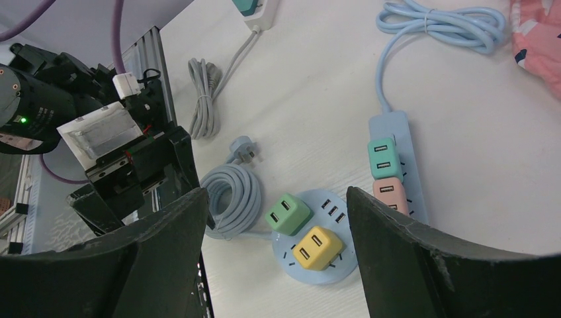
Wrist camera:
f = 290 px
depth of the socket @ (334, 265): 12.0 in
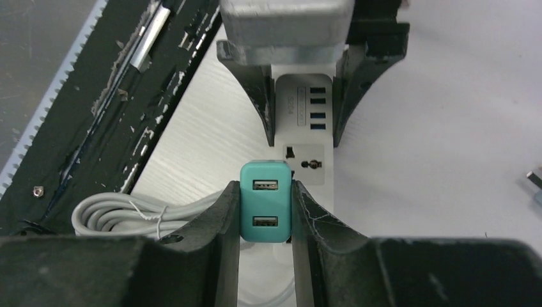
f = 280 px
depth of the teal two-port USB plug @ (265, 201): 5.2 in
